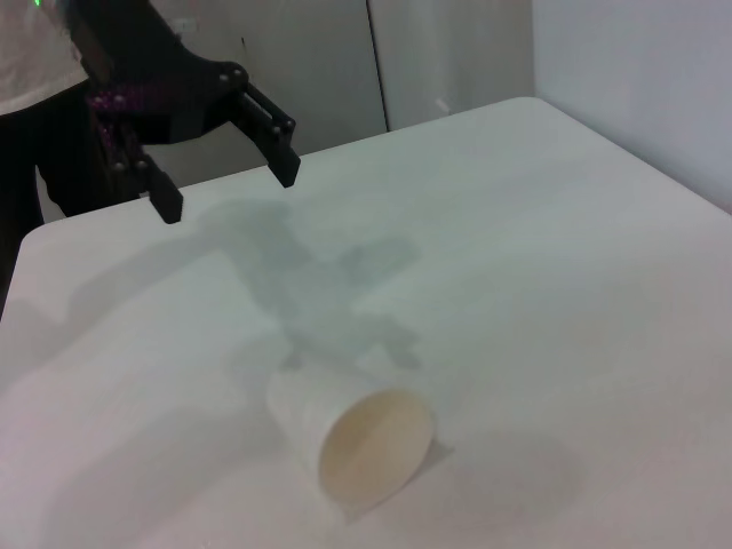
1. Which sits in front relative to the camera, the spot at pixel <263, 24> or the spot at pixel <639, 453>?
the spot at pixel <639, 453>
2. Would the spot at pixel <587, 399> be farther from the viewpoint than the spot at pixel <567, 84>? True or false?
false
3. Which is closer: the spot at pixel <212, 50>, the spot at pixel <606, 39>?
the spot at pixel <606, 39>
4. What distance separates the spot at pixel <398, 165> from the camera?
74.8 cm
5. Any idea how far the spot at pixel <606, 39> is from the spot at pixel <567, 84>?
9.1 cm
6. How far from the spot at pixel <263, 24> is the spot at pixel <398, 165>?
135.4 cm
